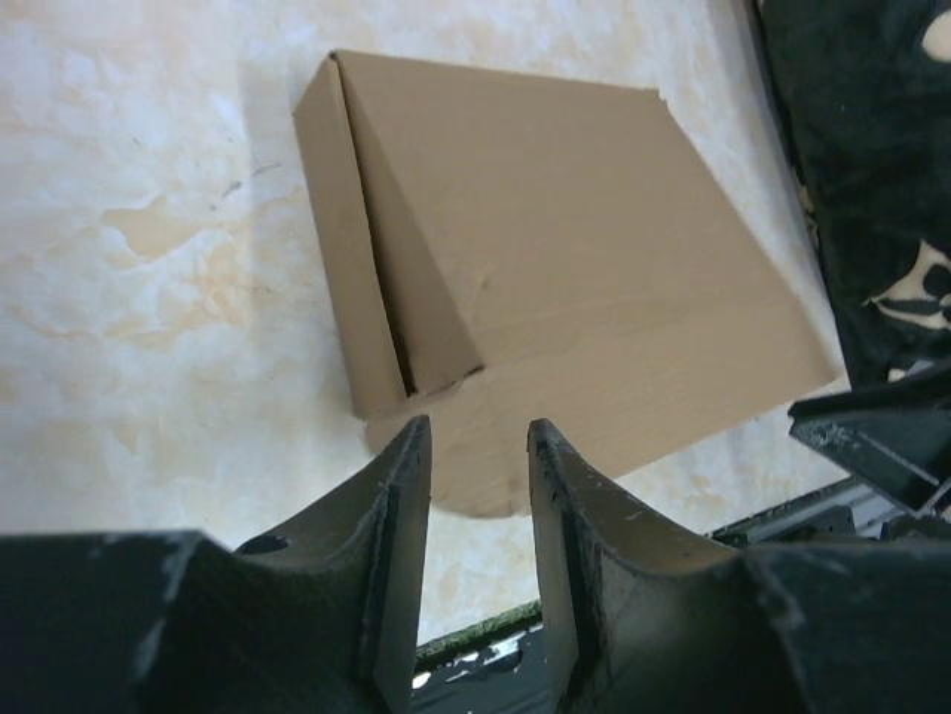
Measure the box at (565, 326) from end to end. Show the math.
Physical size ≈ 22.9 cm
Opposite edges: (450, 65), (629, 469)
Apparent size = √((629 − 450)² + (469 − 65)²) = 442 px
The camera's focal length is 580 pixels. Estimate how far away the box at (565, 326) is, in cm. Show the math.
Depth = focal length × physical size / apparent size = 580 × 22.9 / 442 = 30.0 cm
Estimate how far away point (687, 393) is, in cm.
30.0
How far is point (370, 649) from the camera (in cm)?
6.8
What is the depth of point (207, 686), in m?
0.035
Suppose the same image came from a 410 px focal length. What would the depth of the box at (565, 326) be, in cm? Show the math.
Depth = focal length × physical size / apparent size = 410 × 22.9 / 442 = 21.2 cm
